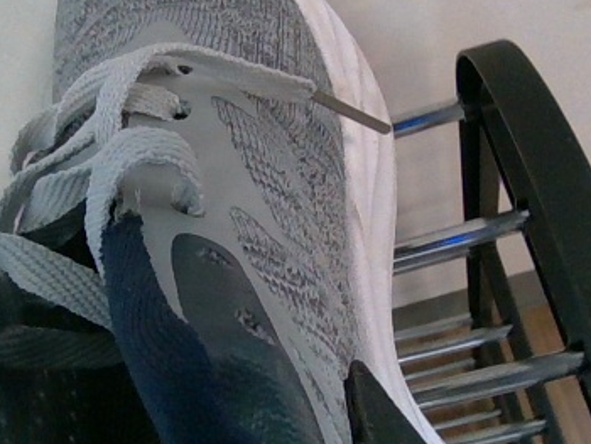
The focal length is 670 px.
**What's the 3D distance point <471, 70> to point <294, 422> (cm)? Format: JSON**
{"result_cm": 18}

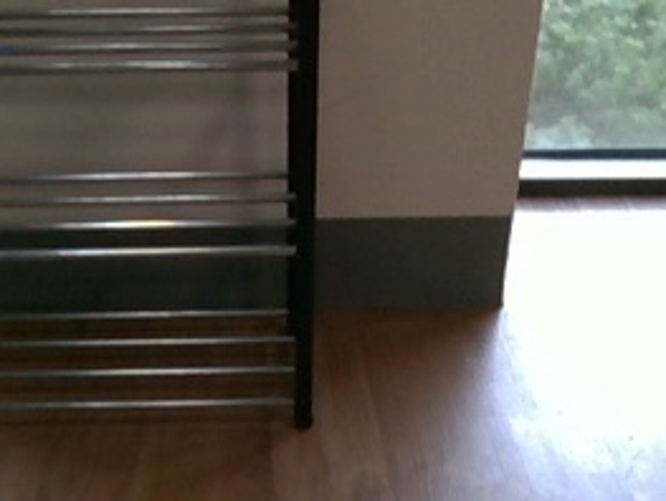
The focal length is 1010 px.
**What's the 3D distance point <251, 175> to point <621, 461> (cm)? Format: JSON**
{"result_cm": 48}

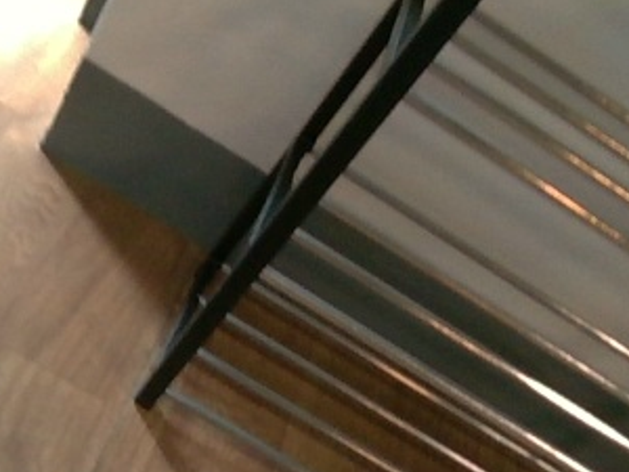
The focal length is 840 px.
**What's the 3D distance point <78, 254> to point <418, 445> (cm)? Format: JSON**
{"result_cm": 39}

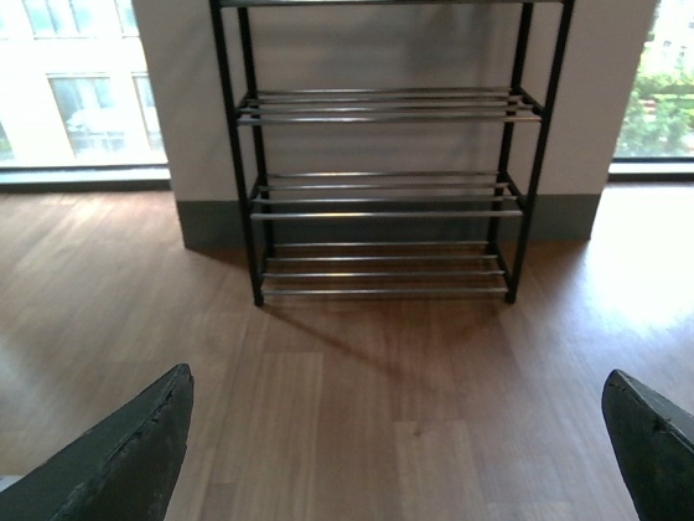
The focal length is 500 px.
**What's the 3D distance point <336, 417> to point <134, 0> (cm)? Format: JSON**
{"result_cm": 83}

